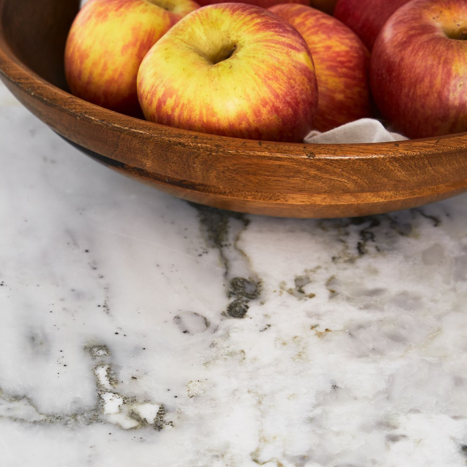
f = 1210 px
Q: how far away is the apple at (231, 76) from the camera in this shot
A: 20.8 in
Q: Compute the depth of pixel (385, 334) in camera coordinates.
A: 20.9 in
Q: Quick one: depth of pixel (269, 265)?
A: 22.4 in
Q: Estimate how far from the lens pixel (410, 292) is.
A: 21.7 in
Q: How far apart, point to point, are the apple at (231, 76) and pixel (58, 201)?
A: 4.8 in
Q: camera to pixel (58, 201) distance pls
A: 24.1 in
